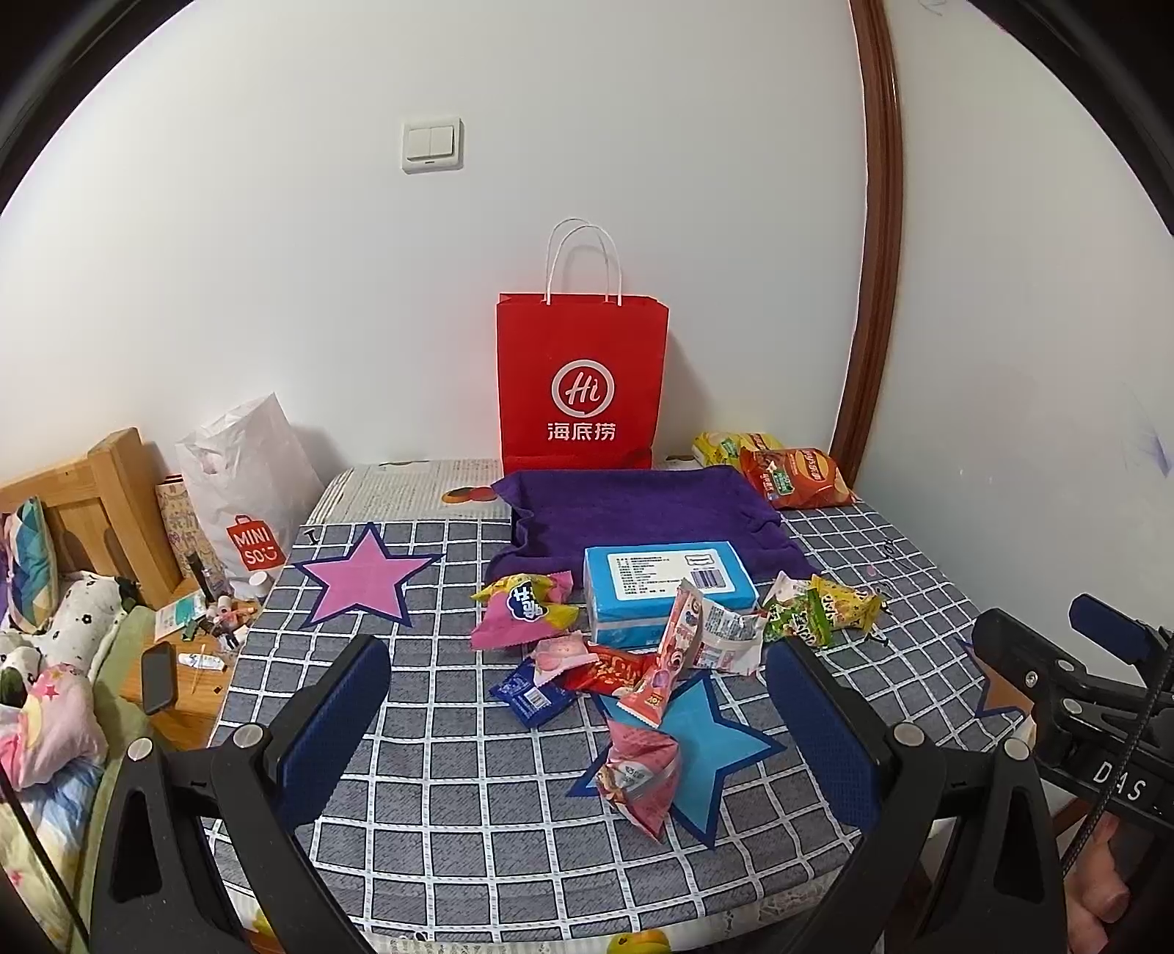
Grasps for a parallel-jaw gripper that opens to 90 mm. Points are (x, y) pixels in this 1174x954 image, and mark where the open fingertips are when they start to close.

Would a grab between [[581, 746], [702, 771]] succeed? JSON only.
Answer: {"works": true}

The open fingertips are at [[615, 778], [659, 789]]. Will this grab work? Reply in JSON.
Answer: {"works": false, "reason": "too_narrow"}

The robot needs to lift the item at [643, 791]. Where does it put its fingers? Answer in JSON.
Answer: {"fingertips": [[586, 767], [689, 793]]}

